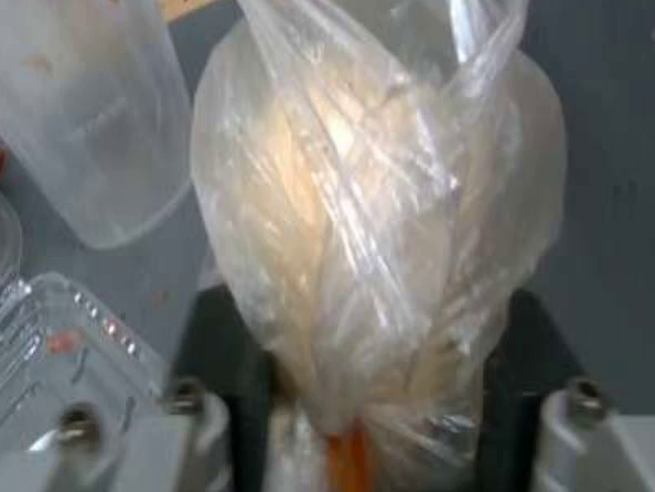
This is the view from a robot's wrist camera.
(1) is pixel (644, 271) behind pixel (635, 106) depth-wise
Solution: No
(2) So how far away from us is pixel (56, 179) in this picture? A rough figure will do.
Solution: About 8 in
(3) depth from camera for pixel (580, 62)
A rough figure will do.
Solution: About 7 in
